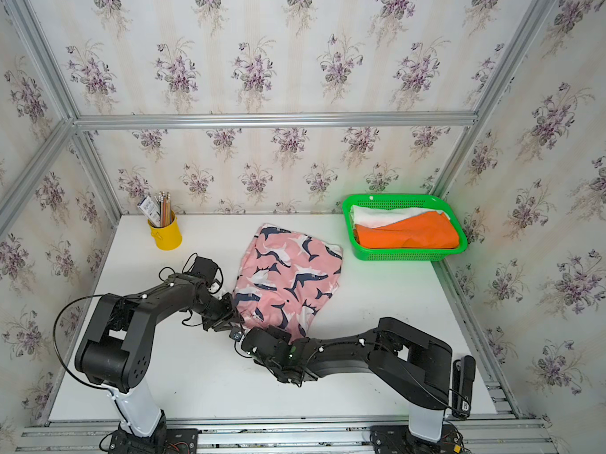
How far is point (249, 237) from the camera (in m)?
1.154
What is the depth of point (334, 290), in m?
1.000
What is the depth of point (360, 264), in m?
1.085
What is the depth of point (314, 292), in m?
0.995
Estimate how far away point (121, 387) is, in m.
0.480
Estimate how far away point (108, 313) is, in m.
0.501
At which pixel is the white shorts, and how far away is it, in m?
(363, 218), 1.119 m
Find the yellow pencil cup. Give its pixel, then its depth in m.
(168, 238), 1.062 m
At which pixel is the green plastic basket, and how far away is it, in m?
(364, 254), 1.028 m
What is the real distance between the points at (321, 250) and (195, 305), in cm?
52.7
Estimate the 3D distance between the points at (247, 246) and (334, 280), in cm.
31.9
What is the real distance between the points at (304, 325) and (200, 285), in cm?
35.4
